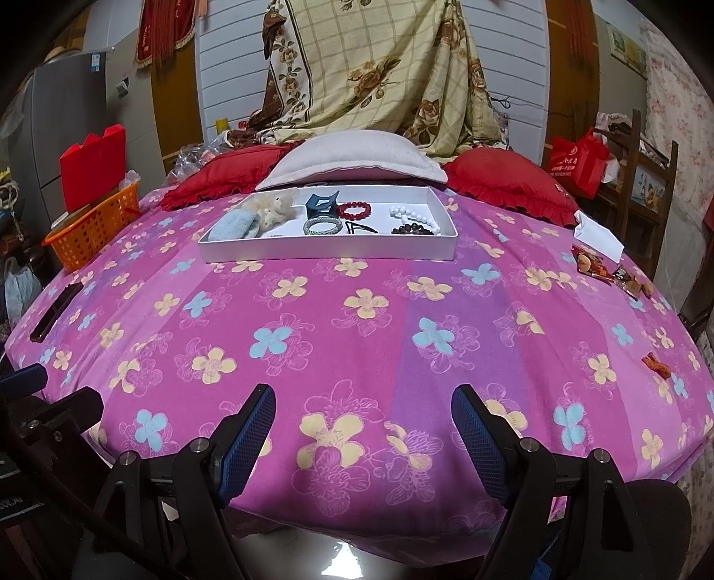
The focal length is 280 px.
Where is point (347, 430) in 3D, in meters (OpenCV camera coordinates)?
(-0.008, 0.073, 0.167)

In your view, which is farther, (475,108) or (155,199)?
(475,108)

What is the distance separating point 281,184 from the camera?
21.77 inches

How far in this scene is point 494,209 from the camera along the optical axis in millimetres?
466

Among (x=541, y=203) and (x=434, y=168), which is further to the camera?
(x=434, y=168)

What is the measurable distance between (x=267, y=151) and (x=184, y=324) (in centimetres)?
56.9

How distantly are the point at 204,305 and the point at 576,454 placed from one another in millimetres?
365

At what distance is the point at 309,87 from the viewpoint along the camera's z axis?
2.805 feet

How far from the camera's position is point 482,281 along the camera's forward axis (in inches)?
11.16

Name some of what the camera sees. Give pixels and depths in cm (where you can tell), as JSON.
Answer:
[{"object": "white tray", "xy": [325, 255], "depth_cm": 32.2}, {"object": "white paper", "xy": [598, 238]}, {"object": "dark bead bracelet", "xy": [412, 231]}, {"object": "cream scrunchie", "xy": [272, 207], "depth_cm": 39.1}, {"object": "blue scrunchie", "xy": [234, 227], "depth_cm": 32.9}, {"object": "red bead bracelet", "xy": [354, 210]}]

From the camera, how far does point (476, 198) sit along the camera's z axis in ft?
1.655

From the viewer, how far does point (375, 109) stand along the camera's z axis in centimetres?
81.0

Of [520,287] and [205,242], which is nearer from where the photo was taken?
[520,287]

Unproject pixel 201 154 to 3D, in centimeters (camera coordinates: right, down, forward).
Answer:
(-67.6, -69.3, 87.9)

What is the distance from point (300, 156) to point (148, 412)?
0.591 m

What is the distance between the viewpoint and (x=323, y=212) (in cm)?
40.0

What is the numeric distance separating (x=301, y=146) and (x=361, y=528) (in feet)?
2.377

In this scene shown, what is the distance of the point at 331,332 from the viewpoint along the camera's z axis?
0.233 metres
